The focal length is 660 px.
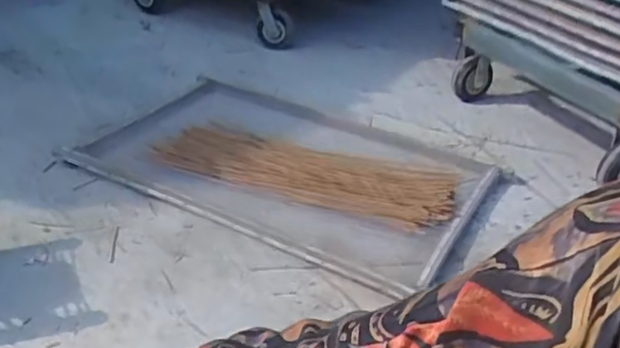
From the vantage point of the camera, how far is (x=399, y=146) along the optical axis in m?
1.659

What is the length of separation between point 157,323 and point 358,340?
0.879 meters

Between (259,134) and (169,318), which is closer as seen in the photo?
(169,318)

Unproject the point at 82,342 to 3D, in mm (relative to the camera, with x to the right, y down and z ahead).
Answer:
(-367, 272, 1070)

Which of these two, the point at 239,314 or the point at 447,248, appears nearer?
the point at 239,314

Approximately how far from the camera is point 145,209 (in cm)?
138.2

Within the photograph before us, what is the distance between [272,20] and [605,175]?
1269mm

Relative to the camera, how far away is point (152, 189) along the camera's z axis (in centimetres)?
141.4

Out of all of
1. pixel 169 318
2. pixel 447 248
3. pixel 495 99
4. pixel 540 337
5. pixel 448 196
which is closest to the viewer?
pixel 540 337

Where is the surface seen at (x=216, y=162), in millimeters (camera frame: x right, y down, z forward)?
(-212, -25, 1507)

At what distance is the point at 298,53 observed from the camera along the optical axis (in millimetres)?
2259

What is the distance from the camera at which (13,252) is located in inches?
48.77

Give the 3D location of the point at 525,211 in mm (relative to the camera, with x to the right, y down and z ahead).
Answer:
(486, 85, 1494)

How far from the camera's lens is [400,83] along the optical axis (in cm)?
214.6

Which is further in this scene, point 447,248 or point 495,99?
point 495,99

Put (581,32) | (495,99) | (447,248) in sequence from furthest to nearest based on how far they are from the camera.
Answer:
(495,99) → (581,32) → (447,248)

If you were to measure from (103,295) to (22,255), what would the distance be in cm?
19.0

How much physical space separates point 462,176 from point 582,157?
0.394 metres

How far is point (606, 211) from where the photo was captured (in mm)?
229

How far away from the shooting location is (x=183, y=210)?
136.2 centimetres

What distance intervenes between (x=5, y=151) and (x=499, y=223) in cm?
111.6

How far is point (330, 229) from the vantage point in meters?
1.323

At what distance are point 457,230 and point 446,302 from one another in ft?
3.566
